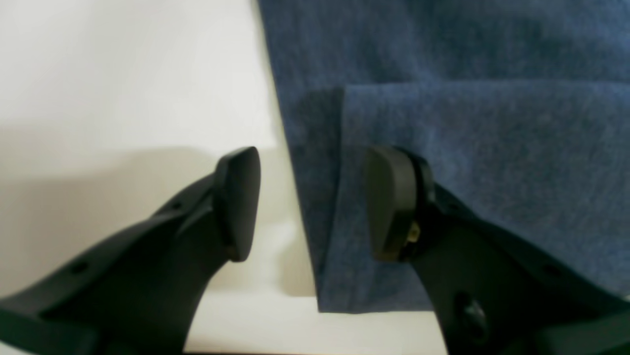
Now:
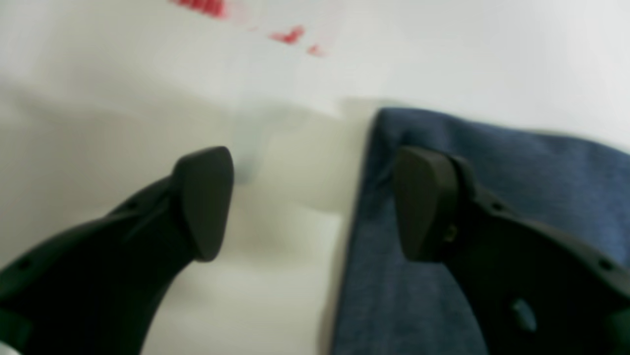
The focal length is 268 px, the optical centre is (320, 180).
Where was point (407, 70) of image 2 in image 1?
out of view
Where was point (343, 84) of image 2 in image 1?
out of view
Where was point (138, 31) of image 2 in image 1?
out of view
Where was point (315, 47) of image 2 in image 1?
out of view
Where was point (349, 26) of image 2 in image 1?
out of view
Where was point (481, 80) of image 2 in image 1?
out of view
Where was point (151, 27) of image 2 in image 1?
out of view
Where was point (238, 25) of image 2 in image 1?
out of view
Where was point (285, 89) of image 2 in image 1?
out of view
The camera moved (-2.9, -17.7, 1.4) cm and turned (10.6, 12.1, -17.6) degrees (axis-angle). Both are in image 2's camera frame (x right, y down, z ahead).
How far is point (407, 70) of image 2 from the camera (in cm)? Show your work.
Same point in image 1: out of view, so can't triangulate
Depth by eye ≈ 12.9 cm
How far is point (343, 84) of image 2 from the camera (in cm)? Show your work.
Same point in image 1: out of view, so can't triangulate
Depth by eye ≈ 12.8 cm
